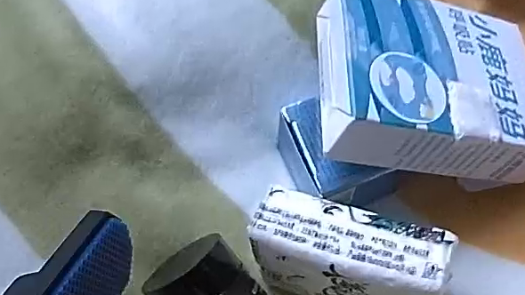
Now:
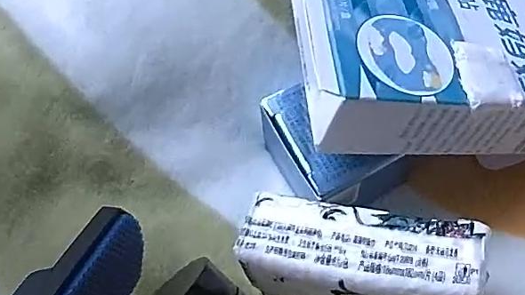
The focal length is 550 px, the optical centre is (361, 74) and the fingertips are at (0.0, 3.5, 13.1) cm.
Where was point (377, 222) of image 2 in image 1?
[367, 220]
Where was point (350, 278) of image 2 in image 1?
[339, 263]
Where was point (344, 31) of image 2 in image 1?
[360, 62]
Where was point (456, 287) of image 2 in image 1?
[424, 281]
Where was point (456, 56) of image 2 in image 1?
[450, 93]
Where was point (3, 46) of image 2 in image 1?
[57, 29]
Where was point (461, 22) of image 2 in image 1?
[458, 65]
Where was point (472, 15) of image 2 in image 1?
[468, 59]
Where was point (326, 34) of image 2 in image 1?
[344, 62]
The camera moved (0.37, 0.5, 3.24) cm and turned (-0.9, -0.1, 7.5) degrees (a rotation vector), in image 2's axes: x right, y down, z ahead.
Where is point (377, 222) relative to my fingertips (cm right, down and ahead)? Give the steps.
Match in image 1: (367, 220)
Lens distortion: too large to triangulate
Estimated depth ~ 14.0 cm
Right of the camera = (x - centre x) * depth / focal length = (377 - 361) * 14.0 / 550 = 0.4 cm
Down from the camera = (y - centre y) * depth / focal length = (222 - 74) * 14.0 / 550 = 3.8 cm
Offset = (right, down, depth) - fingertips = (0.4, 3.8, 14.0) - (0.0, 3.5, 13.1) = (0.4, 0.3, 0.9) cm
Would closing now pinch that exact spot? maybe
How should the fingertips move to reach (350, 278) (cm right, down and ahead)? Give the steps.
Match in image 1: (339, 263)
Lens distortion: small
Corrected for the turn = (339, 263) rotated by (0.9, 0.1, -7.5) degrees = (364, 255)
Shift in y = 255 - 278 = -23 px
Pixels from centre = 255 - 74 = 181 px
Depth = (focal length * move down - pixels from centre * move ahead) / shift = (550 * 0.5 - 181 * 3.24) / (-23) = (275 - 586.44) / (-23) = -311.44 / (-23) = 13.5 cm
Right of the camera ~ -0.3 cm
Down from the camera ~ 5.3 cm
Offset = (right, down, depth) - fingertips = (-0.3, 5.3, 13.5) - (0.0, 3.5, 13.1) = (-0.3, 1.8, 0.4) cm
Would closing now pinch that exact spot? no
